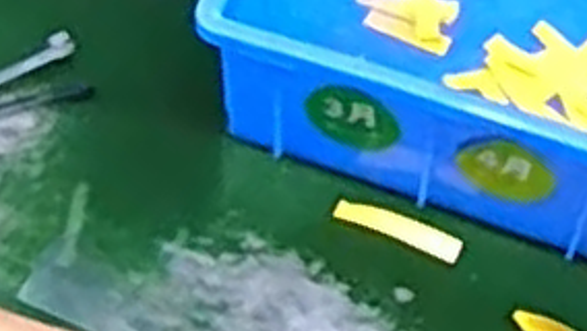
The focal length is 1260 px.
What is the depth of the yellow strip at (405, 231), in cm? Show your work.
Endpoints: (335, 204), (461, 254)
Physical size ≈ 4.1 cm
Size in the image = √((461 - 335)² + (254 - 204)²) = 136 px
Depth = focal length · physical size / size in the image = 1260 · 4.1 / 136 = 38.0 cm
